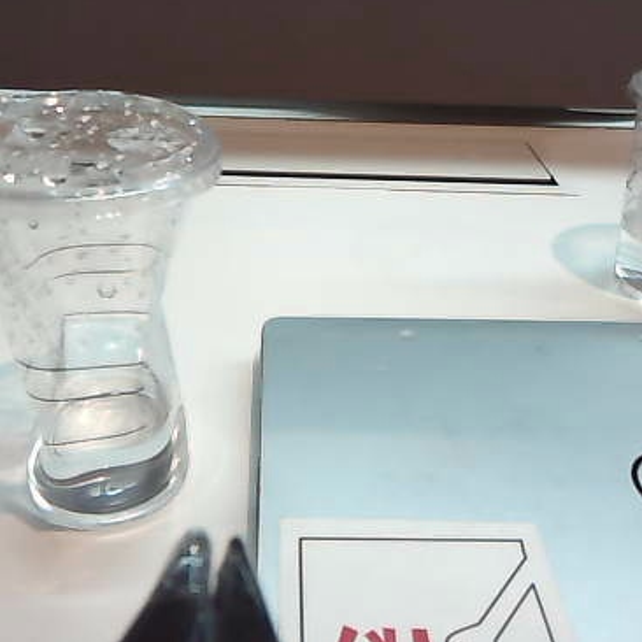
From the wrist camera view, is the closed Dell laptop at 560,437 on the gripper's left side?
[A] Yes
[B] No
[B] No

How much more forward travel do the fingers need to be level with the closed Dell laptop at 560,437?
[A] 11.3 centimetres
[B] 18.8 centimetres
[B] 18.8 centimetres

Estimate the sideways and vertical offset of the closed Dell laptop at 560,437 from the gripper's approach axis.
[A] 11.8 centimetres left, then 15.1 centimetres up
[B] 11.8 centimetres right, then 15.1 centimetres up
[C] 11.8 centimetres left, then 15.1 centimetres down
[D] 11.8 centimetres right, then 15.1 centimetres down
[D] 11.8 centimetres right, then 15.1 centimetres down

